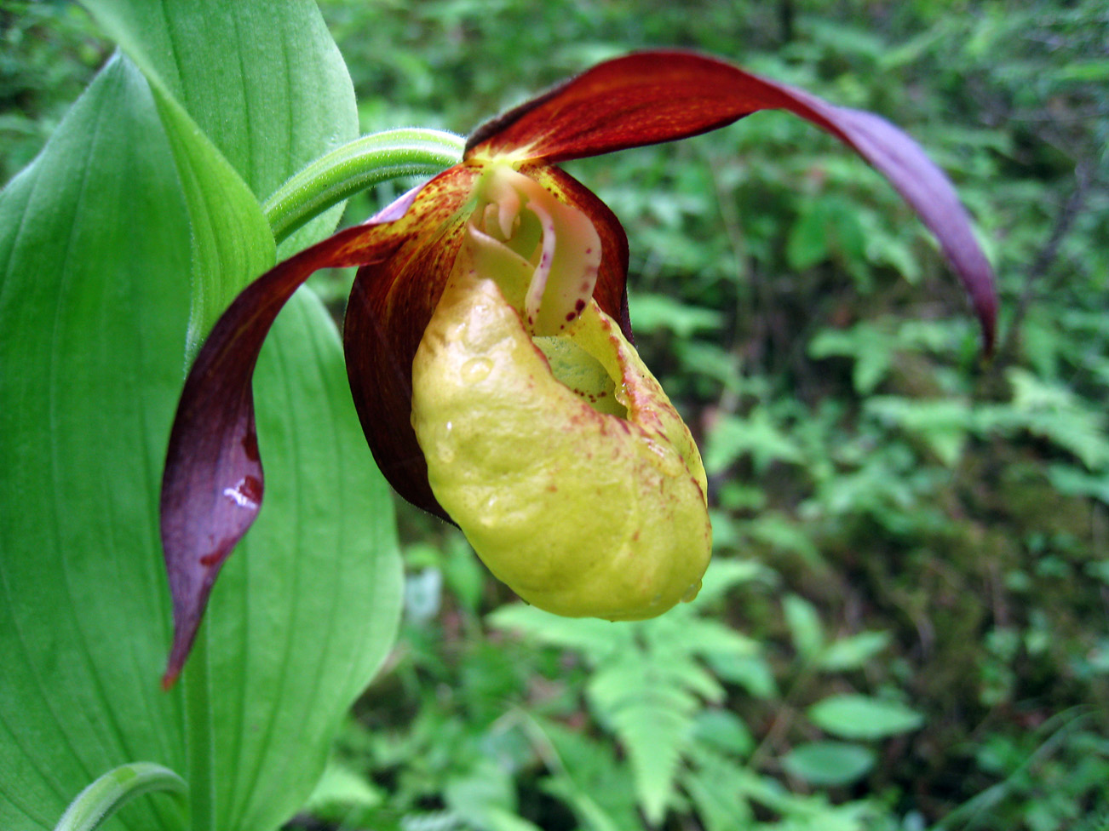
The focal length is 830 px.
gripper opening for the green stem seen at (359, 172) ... 0.2 inches
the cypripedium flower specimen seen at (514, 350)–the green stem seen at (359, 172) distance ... 0.9 inches
